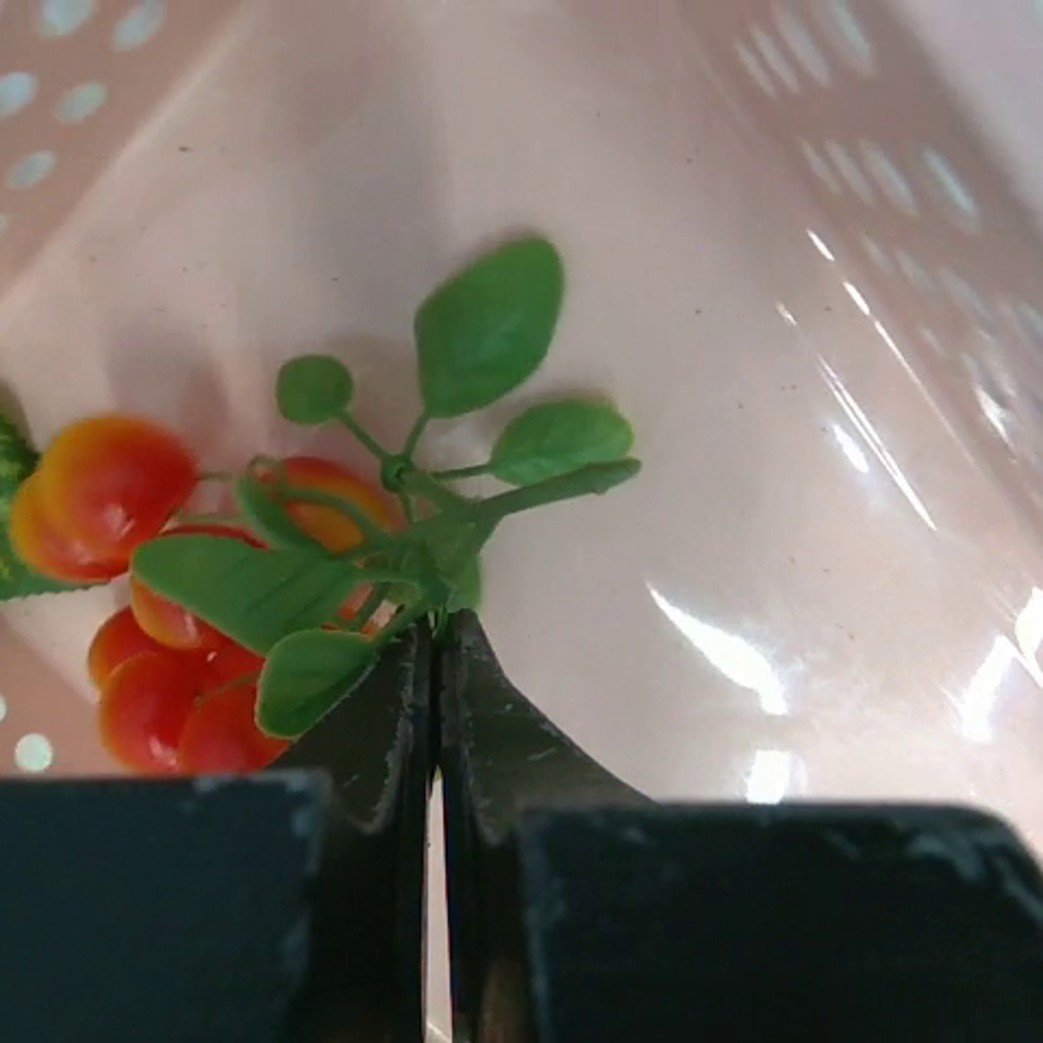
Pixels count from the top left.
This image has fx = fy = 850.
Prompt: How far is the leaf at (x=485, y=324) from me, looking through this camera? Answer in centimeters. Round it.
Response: 14 cm

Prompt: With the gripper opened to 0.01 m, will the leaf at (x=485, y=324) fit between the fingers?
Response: no

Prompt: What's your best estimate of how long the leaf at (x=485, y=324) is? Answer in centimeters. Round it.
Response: 3 cm

